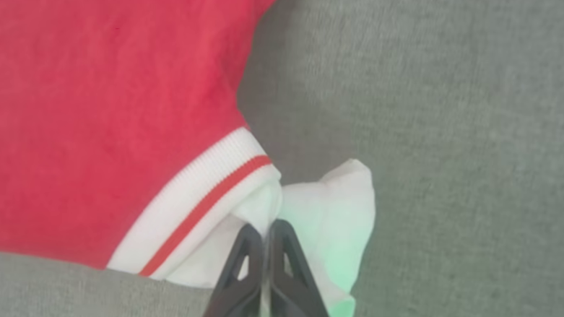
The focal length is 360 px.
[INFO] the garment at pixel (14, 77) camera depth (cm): 17.6
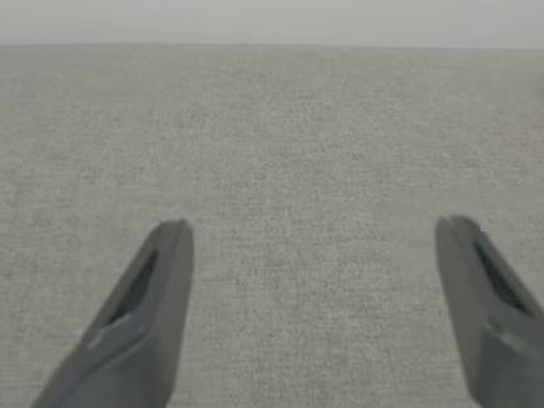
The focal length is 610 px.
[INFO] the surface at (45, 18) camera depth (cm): 59.9
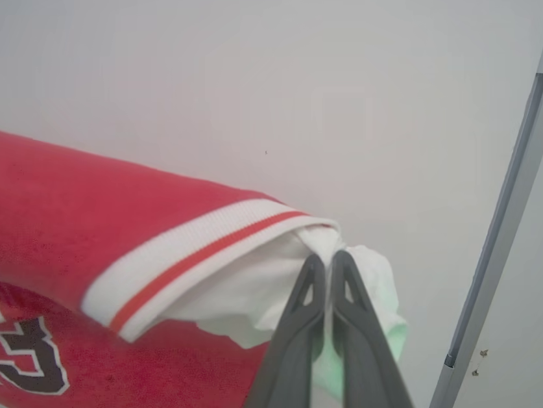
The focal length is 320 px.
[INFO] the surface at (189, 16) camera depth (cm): 23.4
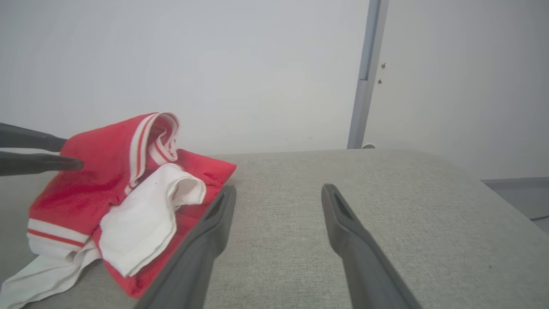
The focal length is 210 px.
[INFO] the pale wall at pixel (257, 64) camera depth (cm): 48.5
